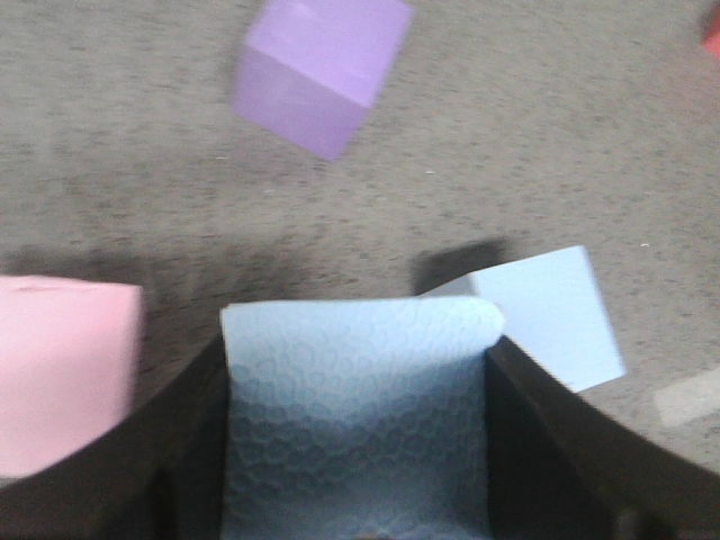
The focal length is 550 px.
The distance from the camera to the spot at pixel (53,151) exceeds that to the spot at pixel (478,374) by 0.142m.
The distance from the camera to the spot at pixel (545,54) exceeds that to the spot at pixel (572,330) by 0.127m.
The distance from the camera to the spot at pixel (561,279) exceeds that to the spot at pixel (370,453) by 0.137m.
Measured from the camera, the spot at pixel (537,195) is 0.328m away.
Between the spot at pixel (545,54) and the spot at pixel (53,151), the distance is 0.292m.
